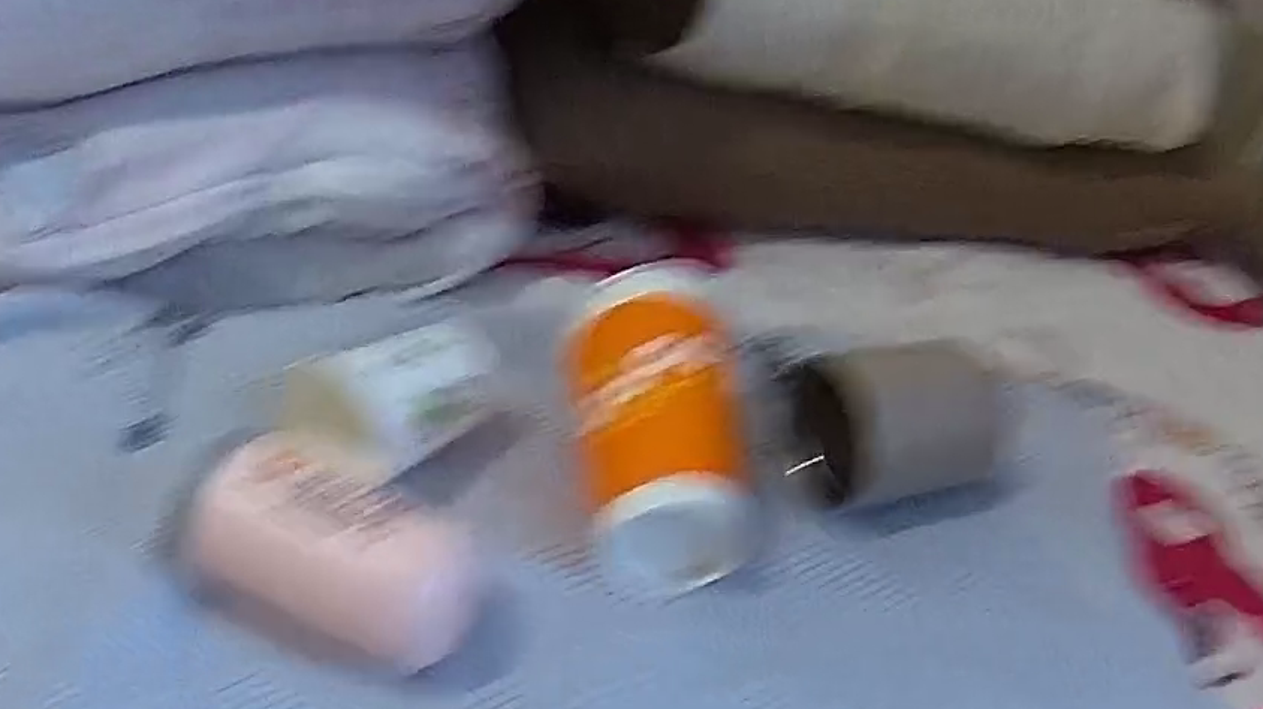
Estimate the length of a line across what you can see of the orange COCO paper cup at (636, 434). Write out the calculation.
Physical span ≈ 7.1 cm
Edges: (578, 443), (737, 419)
Span in the image = √((737 - 578)² + (443 - 419)²) = 161 px
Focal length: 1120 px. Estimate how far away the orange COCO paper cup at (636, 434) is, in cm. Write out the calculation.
Depth = focal length · physical span / span in the image = 1120 · 7.1 / 161 = 49.4 cm
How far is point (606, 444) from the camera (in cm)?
48.0
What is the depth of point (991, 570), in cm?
52.7
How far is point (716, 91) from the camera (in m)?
0.723
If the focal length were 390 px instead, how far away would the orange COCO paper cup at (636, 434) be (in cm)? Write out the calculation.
Depth = focal length · physical span / span in the image = 390 · 7.1 / 161 = 17.2 cm
